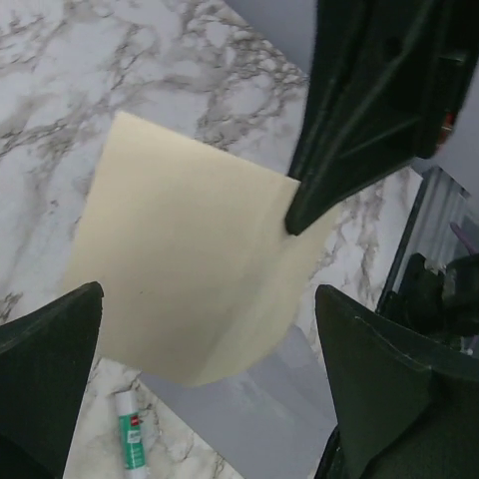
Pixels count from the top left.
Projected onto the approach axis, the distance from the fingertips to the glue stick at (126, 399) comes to 4.5 centimetres.
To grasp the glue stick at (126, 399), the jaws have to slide left.
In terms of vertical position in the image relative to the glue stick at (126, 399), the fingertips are further up.
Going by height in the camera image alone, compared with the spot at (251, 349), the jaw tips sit higher.
